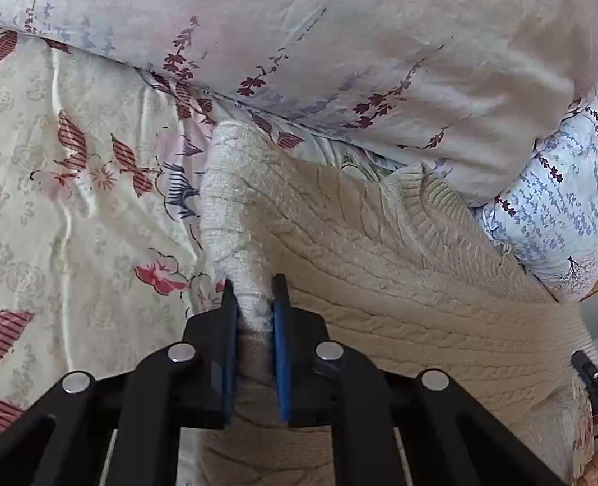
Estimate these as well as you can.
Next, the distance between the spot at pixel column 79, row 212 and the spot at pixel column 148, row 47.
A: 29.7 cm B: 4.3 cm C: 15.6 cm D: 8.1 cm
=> D
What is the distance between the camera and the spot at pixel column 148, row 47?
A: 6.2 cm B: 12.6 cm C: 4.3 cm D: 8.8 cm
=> B
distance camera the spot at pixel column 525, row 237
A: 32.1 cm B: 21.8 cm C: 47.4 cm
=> A
